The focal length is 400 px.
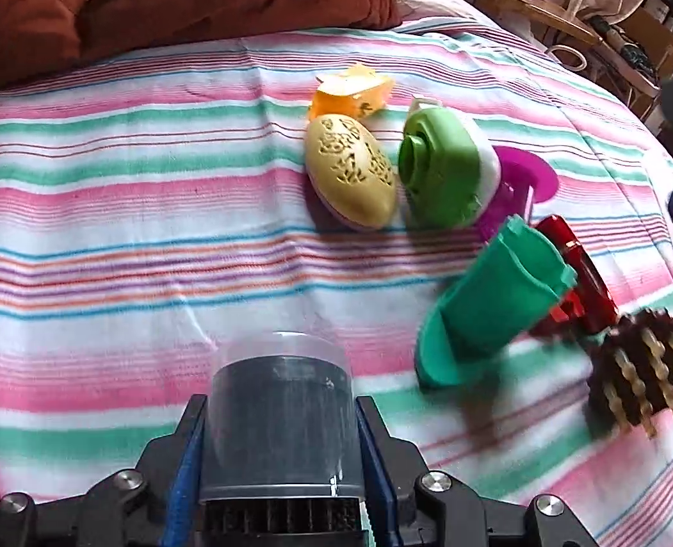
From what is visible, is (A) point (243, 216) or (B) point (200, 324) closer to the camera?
(B) point (200, 324)

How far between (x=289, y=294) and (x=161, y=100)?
156 millimetres

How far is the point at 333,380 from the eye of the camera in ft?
0.308

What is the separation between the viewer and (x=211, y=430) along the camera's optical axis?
0.087 m

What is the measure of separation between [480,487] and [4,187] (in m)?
0.259

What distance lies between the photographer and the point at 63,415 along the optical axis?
107 millimetres

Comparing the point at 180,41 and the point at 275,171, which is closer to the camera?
the point at 275,171

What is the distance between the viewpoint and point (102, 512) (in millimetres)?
55

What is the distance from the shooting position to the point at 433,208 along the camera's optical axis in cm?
19.0

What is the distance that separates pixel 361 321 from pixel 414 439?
2.07 inches

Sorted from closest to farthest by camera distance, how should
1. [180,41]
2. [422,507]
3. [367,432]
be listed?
[422,507] → [367,432] → [180,41]

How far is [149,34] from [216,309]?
23.0 centimetres

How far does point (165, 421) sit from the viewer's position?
11.9 cm

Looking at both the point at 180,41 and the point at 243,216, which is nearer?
the point at 243,216

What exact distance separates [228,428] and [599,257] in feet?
0.882

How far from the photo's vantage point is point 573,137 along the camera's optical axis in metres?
0.327

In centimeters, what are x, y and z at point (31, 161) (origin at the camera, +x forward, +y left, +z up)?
(16.0, 16.2, 6.5)

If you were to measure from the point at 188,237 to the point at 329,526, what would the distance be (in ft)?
0.435

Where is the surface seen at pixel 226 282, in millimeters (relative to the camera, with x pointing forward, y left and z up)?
(156, 45, -4)

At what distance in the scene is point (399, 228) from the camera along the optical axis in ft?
0.652

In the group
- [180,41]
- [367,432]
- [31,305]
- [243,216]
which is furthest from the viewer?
[180,41]

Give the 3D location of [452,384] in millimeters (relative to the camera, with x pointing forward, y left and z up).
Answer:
(151, -48, -44)

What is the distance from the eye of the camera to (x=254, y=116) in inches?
8.64
